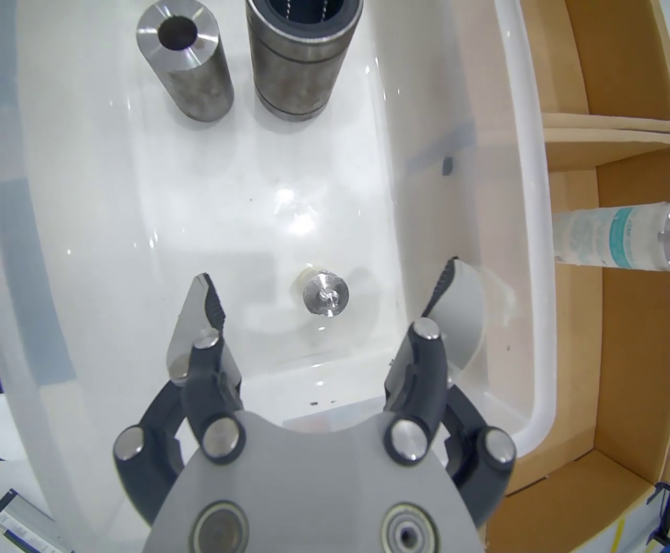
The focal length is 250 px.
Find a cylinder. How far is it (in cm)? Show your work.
Pixel: (178, 33)
Endpoints: (159, 79), (220, 38)
Apparent size = √((220 − 159)² + (79 − 38)²) = 73 px
Real size ≈ 3.5 cm
Distance from the camera = focal length × real size / apparent size = 250 × 3.5 / 73 = 12.0 cm
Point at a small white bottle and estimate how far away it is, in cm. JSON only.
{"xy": [580, 242], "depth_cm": 15.3}
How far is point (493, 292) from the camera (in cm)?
11.3
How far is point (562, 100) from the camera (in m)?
0.20
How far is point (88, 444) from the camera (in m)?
0.16
